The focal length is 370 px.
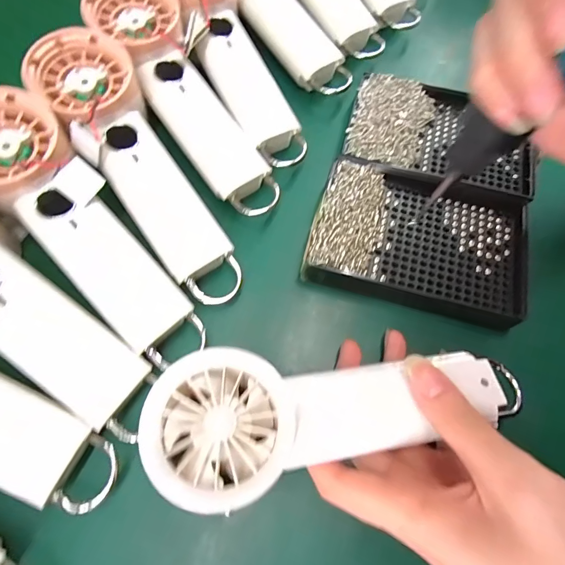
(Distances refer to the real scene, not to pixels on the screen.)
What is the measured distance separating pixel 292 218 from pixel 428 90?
0.150 meters

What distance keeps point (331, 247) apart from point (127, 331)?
12.9cm

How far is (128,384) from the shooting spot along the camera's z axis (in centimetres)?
20.0

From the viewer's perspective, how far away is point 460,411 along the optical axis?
165 millimetres

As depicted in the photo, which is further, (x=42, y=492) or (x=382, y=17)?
(x=382, y=17)

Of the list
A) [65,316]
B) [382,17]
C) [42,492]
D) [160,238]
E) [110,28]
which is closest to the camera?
[42,492]

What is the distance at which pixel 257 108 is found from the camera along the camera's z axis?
0.270 metres

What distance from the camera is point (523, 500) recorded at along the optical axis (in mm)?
138

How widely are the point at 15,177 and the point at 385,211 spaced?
223mm

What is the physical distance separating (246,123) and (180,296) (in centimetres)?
13.5

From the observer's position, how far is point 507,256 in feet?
0.806

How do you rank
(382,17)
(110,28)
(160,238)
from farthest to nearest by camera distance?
(382,17), (110,28), (160,238)

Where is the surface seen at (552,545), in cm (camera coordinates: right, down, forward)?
(9.6, 9.3, 13.2)

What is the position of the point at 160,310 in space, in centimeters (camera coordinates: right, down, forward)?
(-7.1, 1.6, 21.8)

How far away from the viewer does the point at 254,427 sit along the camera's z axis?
157mm

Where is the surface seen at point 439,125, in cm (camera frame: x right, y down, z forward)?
(12.1, -12.1, 28.6)

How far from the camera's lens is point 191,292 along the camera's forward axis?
22.7 centimetres

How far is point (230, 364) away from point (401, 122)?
0.706 ft

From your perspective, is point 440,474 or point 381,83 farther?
point 381,83

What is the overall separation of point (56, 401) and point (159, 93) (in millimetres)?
205

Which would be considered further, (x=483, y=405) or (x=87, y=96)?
(x=87, y=96)

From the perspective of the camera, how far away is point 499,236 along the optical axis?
0.251 meters

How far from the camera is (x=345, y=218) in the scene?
23.9 cm
